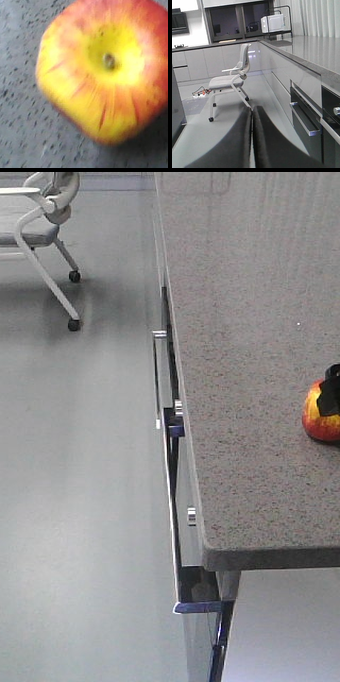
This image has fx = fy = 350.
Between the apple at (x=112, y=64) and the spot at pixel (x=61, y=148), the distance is 7.8 centimeters.
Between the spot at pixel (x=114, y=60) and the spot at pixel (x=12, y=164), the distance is 9.8 centimeters.
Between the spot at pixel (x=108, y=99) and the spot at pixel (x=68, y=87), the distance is 1.9 centimeters.
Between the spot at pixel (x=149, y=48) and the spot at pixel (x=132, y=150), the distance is 7.8 centimeters.
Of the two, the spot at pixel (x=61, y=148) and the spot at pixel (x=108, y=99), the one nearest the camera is the spot at pixel (x=108, y=99).
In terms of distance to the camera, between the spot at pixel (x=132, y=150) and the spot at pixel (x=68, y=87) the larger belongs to the spot at pixel (x=132, y=150).
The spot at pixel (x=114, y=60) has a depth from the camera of 15.4 centimeters.
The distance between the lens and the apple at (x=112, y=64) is 15.4 centimeters.
